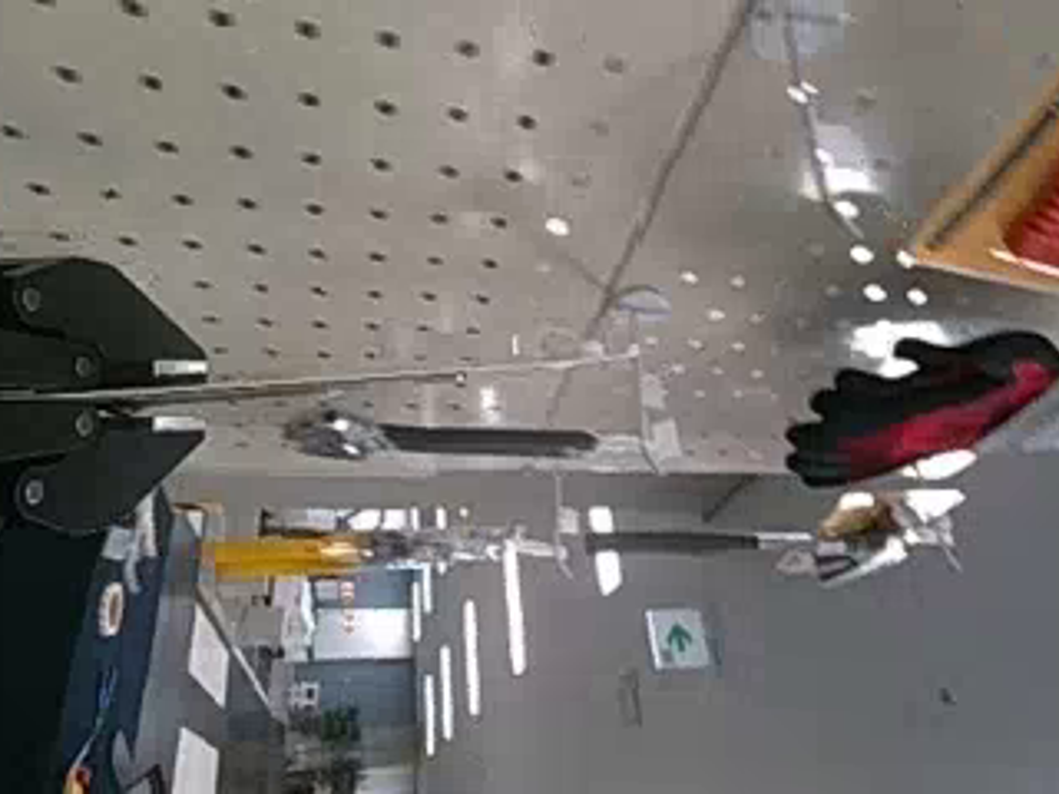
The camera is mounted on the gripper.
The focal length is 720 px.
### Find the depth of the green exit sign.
283.8 centimeters

